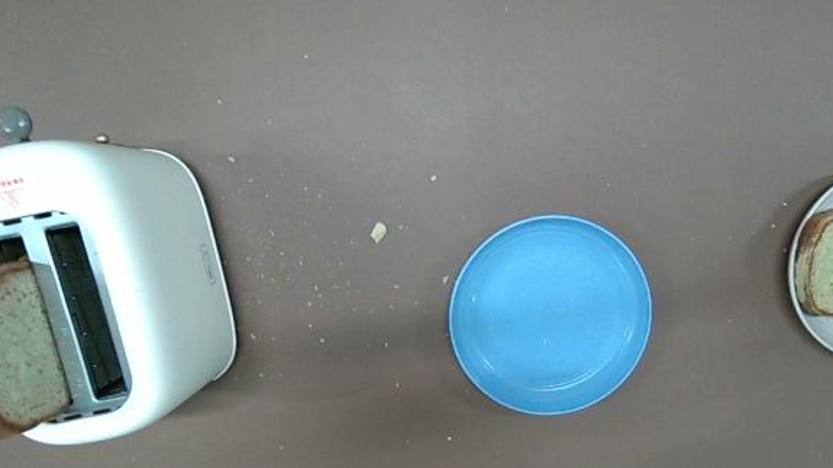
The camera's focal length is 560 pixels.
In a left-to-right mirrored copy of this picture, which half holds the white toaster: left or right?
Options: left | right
right
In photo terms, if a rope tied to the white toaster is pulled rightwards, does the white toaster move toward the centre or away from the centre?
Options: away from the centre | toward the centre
toward the centre
